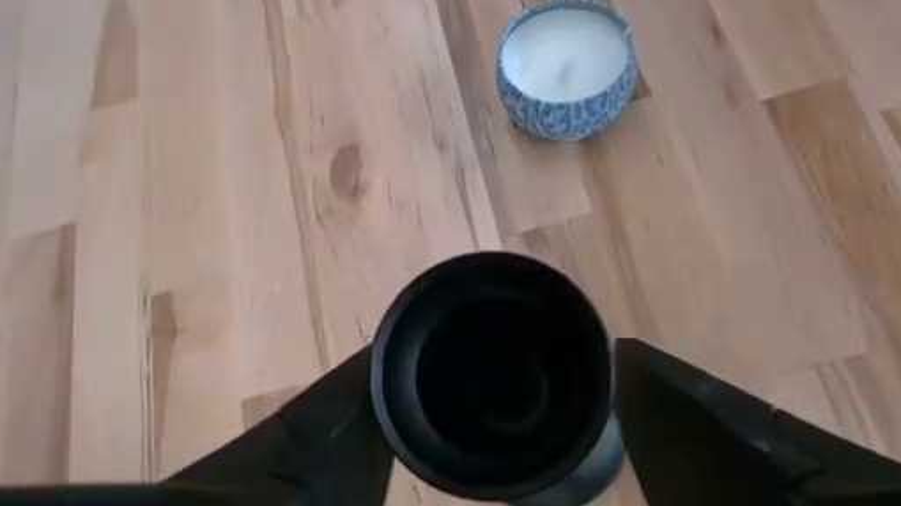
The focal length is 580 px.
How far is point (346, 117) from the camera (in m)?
0.307
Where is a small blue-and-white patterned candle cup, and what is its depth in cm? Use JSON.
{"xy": [567, 76], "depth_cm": 25.7}
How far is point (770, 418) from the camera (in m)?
0.072
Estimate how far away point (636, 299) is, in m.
0.250
